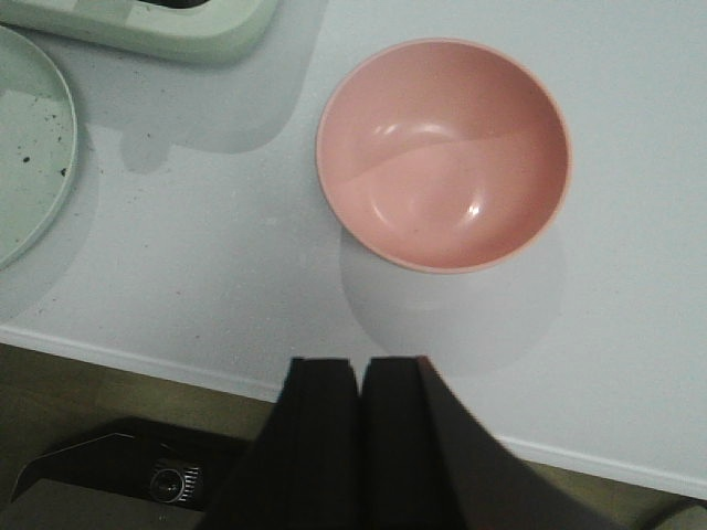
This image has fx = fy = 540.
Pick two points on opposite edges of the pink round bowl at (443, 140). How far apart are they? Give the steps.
Real size ≈ 13.5 cm
Edge pixels: (316, 155), (569, 155)
Apparent size = 569 − 316 = 253 px
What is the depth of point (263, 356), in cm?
31.4
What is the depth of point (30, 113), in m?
0.352
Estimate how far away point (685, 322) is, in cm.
32.0
